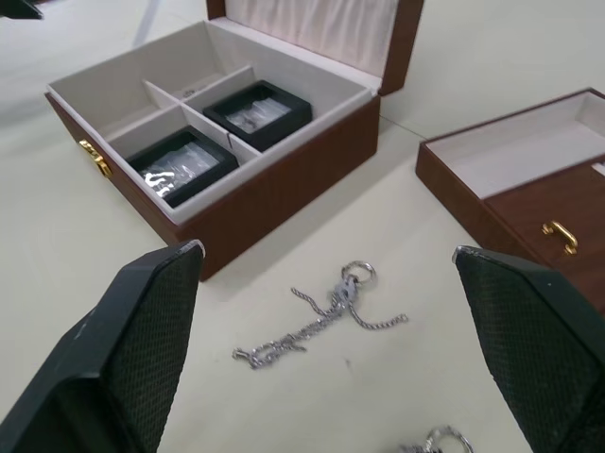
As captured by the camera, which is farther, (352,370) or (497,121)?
(497,121)

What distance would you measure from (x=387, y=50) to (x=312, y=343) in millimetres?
204

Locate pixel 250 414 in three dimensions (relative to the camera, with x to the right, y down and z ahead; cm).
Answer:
(-2.5, 9.1, 17.7)

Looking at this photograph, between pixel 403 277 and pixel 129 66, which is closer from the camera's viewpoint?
pixel 403 277

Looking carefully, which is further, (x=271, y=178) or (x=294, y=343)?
(x=271, y=178)

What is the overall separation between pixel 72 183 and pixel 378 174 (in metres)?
0.25

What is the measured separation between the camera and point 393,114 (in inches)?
12.89

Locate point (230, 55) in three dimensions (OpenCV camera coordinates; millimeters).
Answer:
(-71, -170, 361)

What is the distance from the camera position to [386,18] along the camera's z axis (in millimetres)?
247

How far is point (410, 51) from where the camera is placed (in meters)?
0.25

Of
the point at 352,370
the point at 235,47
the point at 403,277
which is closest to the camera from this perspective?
the point at 352,370

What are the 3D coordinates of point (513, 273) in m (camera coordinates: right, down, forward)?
(0.044, 0.010, 0.076)

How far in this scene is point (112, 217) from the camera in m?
0.28

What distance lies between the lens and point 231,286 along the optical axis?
0.23m

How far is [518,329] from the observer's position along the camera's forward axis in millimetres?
75

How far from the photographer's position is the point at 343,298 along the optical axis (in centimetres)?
20.5

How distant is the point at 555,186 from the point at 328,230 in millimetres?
139

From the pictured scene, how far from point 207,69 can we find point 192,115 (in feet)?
0.33

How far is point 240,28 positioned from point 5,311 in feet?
0.98

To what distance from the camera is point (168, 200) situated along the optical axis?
0.25m

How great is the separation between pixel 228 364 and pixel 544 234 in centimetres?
18.2

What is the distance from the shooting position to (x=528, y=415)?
0.237 ft

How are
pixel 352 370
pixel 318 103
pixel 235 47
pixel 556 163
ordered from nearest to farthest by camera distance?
1. pixel 352 370
2. pixel 556 163
3. pixel 318 103
4. pixel 235 47
